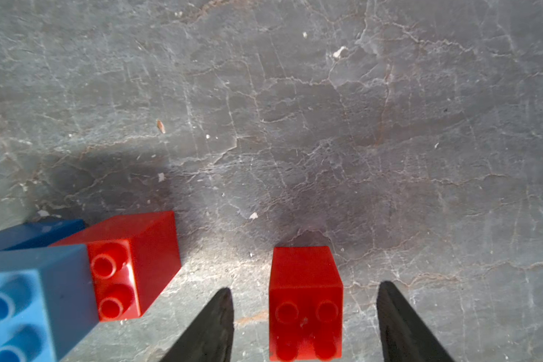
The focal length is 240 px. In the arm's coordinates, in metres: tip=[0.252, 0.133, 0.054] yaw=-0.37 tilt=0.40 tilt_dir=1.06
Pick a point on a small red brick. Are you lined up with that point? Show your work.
Small red brick: at (305, 297)
Going straight down, the gripper lands at: (304, 303)
Offset right in the picture ≈ 0.001 m
Offset up in the picture ≈ 0.001 m
Picture right, in the arm's axes = (cos(yaw), sin(yaw)) = (cos(-0.37), sin(-0.37)) = (0.932, -0.362)
Picture up, in the arm's axes = (-sin(yaw), cos(yaw)) = (0.362, 0.932)
Move = offset right × picture right + offset up × picture up = 0.001 × (0.932, -0.362) + 0.001 × (0.362, 0.932) = (0.001, 0.001) m
Goal = tip + move = (0.252, 0.133) + (0.001, 0.001) = (0.253, 0.134) m
Length of the move = √(0.001² + 0.001²) = 0.001 m
Lined up (within 0.02 m)? 0.001 < 0.02, so yes
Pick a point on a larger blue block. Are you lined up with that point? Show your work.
Larger blue block: at (16, 308)
Going straight down, the gripper lands at: (304, 303)
Offset right in the picture ≈ -0.088 m
Offset up in the picture ≈ 0.012 m, after correcting for the viewing angle (in raw pixels, the point is below the landing spot)
Picture right, in the arm's axes = (cos(yaw), sin(yaw)) = (cos(-0.37), sin(-0.37)) = (0.932, -0.362)
Picture up, in the arm's axes = (-sin(yaw), cos(yaw)) = (0.362, 0.932)
Move = offset right × picture right + offset up × picture up = -0.088 × (0.932, -0.362) + 0.012 × (0.362, 0.932) = (-0.078, 0.043) m
Goal = tip + move = (0.252, 0.133) + (-0.078, 0.043) = (0.174, 0.176) m
Length of the move = √((-0.078)² + 0.043²) = 0.089 m
Lined up (within 0.02 m)? 0.089 ≥ 0.02, so no
